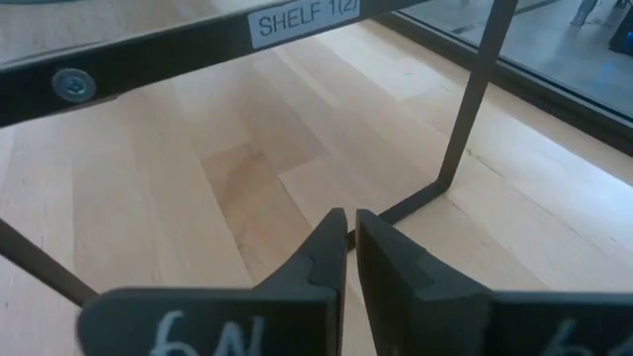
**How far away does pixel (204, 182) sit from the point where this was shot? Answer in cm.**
Approx. 22.6 cm

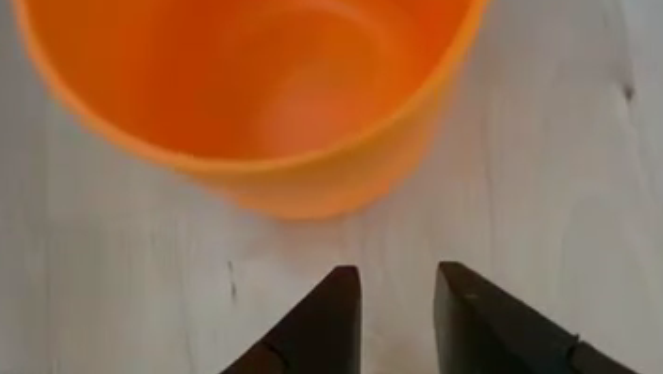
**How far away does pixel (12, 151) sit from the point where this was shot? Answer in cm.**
Approx. 20.3 cm

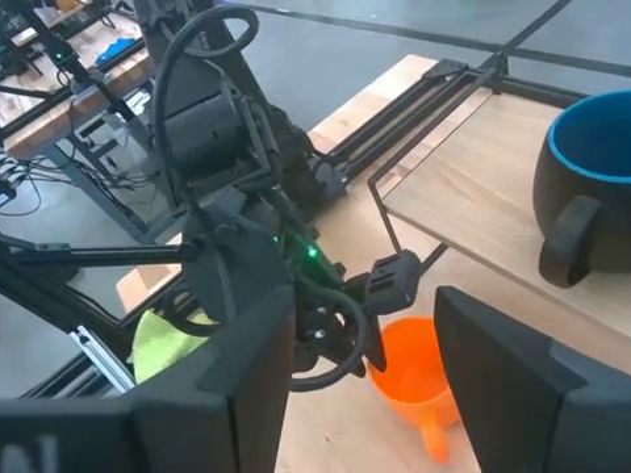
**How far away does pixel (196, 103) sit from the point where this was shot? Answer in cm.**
Approx. 30.5 cm

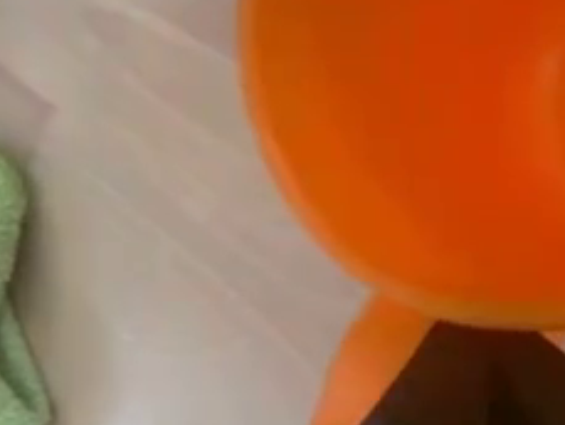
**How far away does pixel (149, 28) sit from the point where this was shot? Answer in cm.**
Approx. 27.1 cm

